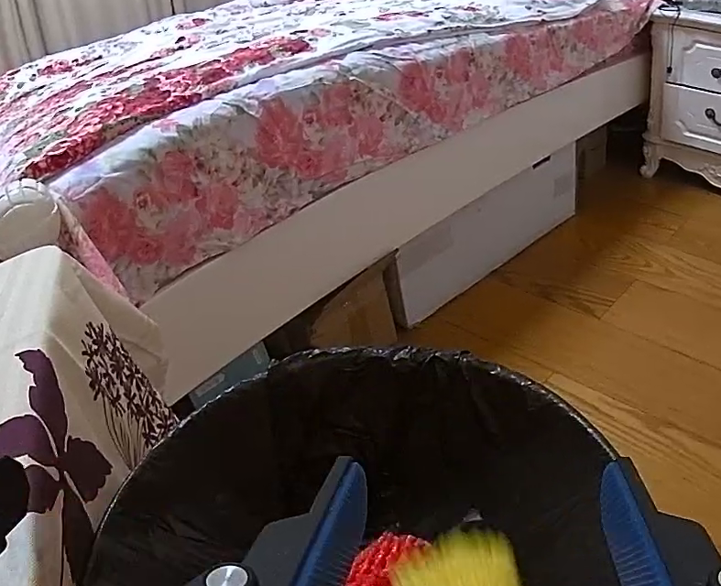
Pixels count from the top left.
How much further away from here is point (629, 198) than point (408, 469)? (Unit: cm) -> 118 cm
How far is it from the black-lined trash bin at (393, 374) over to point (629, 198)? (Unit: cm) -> 146 cm
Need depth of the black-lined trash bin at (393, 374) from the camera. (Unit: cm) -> 32 cm
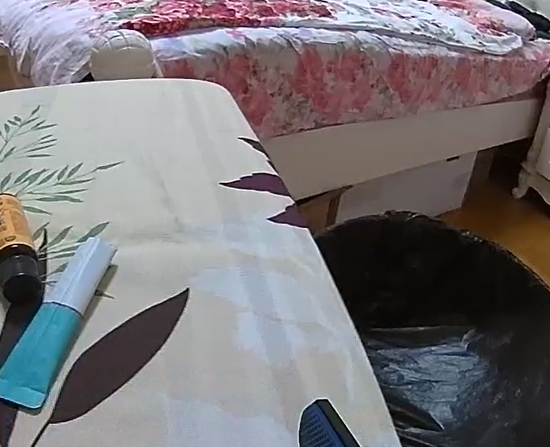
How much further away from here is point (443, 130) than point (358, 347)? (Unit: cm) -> 108 cm
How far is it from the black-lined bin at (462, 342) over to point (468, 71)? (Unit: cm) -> 104 cm
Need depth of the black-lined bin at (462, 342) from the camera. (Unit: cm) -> 43 cm
